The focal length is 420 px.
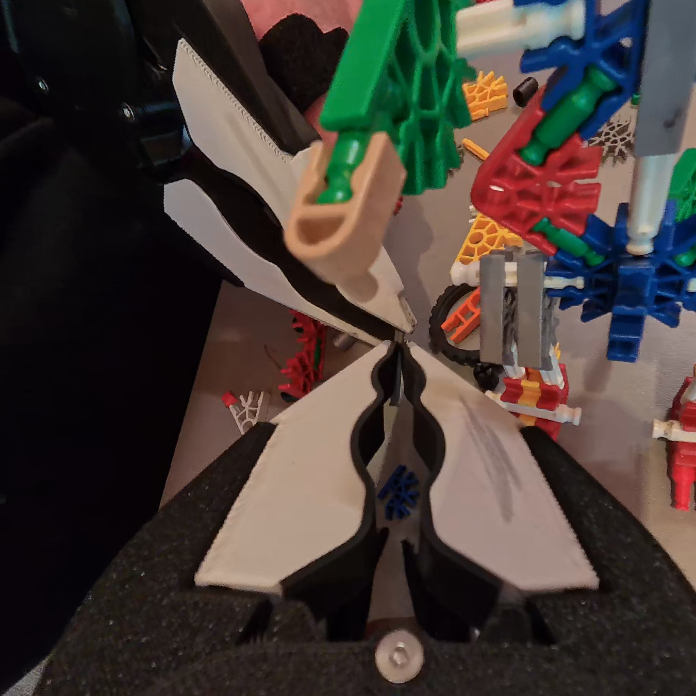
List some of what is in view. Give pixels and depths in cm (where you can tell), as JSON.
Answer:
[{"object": "orange connector", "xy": [460, 319], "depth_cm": 17.4}, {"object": "rod", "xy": [398, 388]}]

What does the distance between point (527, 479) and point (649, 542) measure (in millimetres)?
22

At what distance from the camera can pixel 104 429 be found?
0.725 ft

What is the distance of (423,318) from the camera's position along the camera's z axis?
19.3 centimetres

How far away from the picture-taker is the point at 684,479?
0.111 metres

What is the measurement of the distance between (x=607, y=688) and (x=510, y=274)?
84mm

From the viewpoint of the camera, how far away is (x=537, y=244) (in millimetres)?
88

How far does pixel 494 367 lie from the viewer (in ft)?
0.516

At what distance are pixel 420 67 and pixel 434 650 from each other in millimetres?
73

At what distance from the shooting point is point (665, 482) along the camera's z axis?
11.8 cm

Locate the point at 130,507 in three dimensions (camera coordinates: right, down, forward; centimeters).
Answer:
(-11.4, 8.8, 23.5)

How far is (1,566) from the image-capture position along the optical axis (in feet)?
0.630

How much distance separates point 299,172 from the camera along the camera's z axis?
12.7 cm

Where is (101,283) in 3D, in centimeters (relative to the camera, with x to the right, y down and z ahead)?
(-11.9, -3.0, 23.0)

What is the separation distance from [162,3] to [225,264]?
2.92 inches
